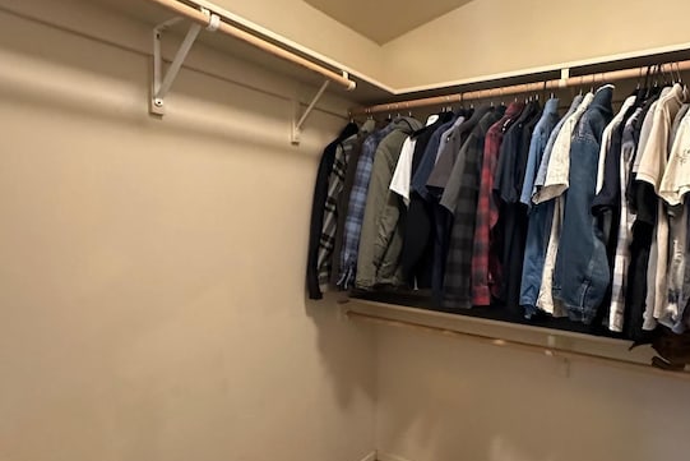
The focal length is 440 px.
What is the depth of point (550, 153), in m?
1.48
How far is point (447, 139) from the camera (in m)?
1.69
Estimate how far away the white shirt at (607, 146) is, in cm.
139.3
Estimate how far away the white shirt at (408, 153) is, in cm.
177.1
